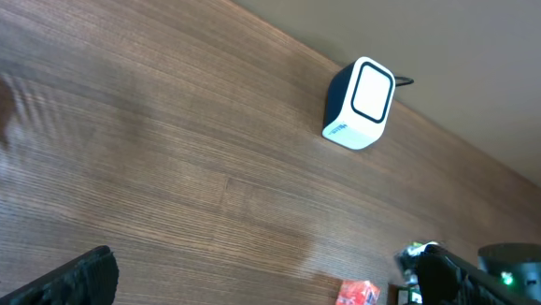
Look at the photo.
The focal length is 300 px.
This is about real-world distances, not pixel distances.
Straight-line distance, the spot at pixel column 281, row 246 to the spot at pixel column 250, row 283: 6.3 centimeters.
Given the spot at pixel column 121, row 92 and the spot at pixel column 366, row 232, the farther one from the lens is the spot at pixel column 366, row 232.
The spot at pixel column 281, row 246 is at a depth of 40.4 centimeters.
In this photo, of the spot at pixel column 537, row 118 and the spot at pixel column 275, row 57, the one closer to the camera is the spot at pixel column 275, row 57.
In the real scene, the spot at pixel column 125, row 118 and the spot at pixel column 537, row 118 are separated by 76.3 centimeters, point to point.
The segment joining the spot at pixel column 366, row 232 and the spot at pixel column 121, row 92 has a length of 40.8 centimeters.
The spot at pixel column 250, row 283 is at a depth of 36.8 centimeters.
